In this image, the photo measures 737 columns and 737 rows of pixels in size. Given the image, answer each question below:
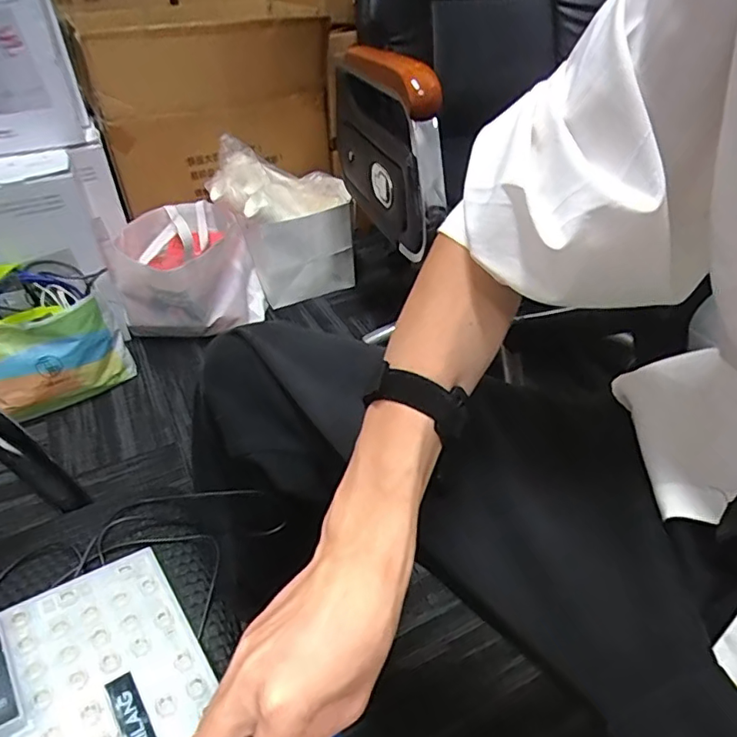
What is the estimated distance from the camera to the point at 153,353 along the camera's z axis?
4.816 ft

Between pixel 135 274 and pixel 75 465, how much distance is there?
44.6cm

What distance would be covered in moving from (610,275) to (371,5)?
872 millimetres

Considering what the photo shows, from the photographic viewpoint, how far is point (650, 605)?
33.7 centimetres

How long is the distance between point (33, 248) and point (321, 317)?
728 millimetres

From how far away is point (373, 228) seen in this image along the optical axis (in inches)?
69.94

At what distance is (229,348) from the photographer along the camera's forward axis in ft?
1.610

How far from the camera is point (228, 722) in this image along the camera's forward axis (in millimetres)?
277

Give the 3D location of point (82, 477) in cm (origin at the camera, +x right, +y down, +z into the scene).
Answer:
(-55.2, 21.0, 106.9)

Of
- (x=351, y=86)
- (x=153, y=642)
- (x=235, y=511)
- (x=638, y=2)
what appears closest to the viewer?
(x=638, y=2)

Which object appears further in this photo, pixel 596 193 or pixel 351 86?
pixel 351 86

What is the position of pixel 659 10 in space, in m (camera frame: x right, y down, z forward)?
(0.132, -0.162, 0.251)

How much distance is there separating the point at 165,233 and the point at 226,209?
22.5cm

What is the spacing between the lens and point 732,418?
0.370 metres

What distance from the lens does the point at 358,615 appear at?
30.2cm

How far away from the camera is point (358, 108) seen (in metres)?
1.086

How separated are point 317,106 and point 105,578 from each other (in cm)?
156.7

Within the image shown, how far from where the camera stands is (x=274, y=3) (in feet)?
5.088

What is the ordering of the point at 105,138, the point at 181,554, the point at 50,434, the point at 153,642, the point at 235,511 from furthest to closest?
the point at 105,138
the point at 50,434
the point at 235,511
the point at 181,554
the point at 153,642

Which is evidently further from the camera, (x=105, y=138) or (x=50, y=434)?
(x=105, y=138)

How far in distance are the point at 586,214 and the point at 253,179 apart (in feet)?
4.120

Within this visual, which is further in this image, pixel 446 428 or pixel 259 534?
pixel 259 534

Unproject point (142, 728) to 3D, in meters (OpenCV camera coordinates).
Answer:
(-0.130, 0.207, 0.318)
